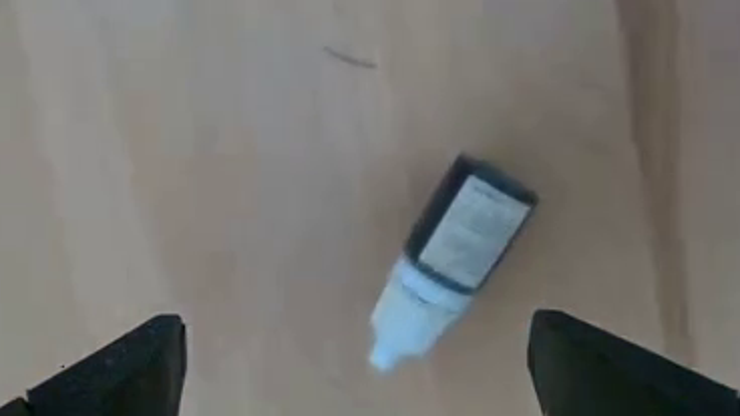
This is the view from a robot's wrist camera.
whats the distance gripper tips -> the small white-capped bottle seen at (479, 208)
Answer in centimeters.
Roughly 3.8 cm
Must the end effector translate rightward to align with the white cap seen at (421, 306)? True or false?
True
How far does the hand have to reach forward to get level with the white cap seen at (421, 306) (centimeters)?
Roughly 2.3 cm
